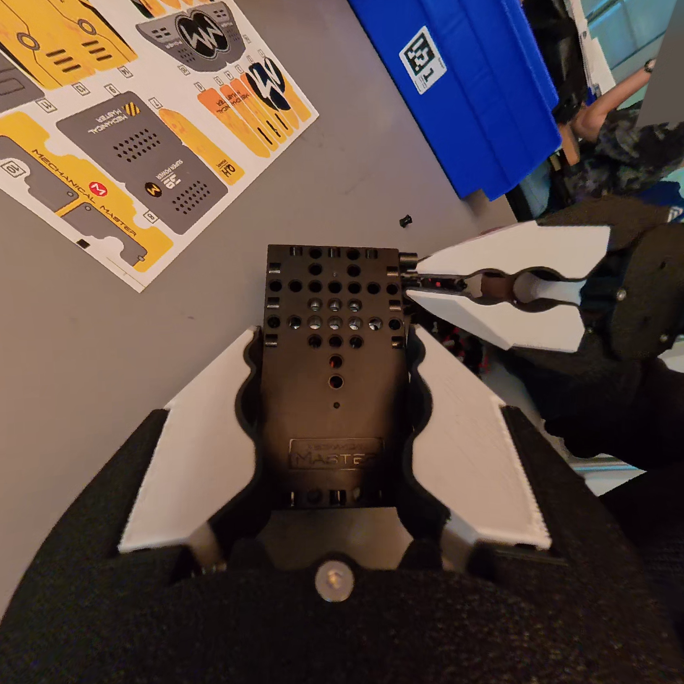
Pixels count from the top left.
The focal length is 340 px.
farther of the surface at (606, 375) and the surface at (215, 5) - The surface at (606, 375).
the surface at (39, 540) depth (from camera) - 8.5 cm.
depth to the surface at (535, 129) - 33.7 cm.
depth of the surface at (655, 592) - 20.8 cm.
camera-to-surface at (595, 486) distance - 124.8 cm.
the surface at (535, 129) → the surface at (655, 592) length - 38.2 cm.
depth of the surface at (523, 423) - 8.6 cm.
